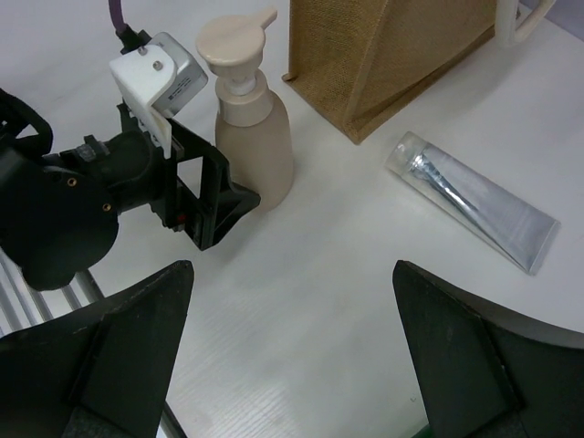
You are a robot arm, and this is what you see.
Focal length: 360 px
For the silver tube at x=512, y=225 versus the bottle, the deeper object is the silver tube.
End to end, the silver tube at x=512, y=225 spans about 198 millimeters.
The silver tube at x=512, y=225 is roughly 56 millimeters across.
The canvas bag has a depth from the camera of 343 millimeters.
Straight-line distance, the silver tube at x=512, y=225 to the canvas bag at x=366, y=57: 237 millimeters.
